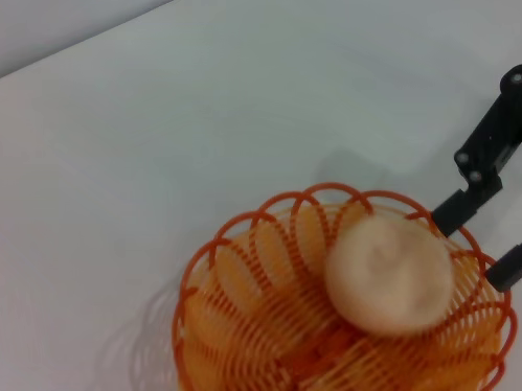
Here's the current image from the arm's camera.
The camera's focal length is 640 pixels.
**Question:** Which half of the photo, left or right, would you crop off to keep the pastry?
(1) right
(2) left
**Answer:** (2) left

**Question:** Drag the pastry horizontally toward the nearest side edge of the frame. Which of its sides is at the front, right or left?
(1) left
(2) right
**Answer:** (2) right

